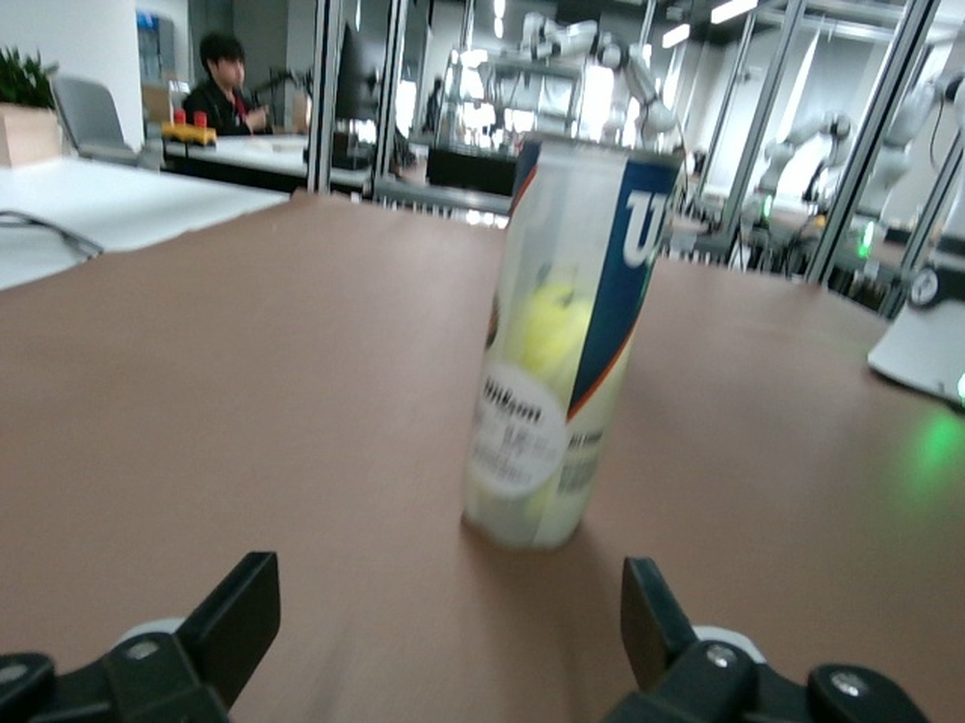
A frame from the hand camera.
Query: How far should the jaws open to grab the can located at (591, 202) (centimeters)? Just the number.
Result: 7
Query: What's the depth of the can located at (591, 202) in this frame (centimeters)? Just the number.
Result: 25
